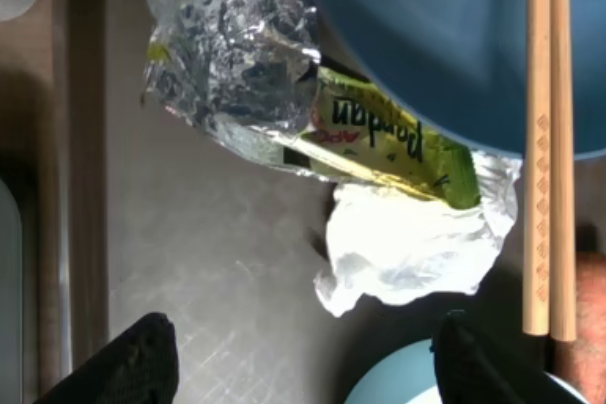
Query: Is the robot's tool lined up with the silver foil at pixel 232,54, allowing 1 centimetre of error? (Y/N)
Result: N
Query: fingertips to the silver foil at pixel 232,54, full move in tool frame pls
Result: left by 25 mm / up by 24 mm / forward by 114 mm
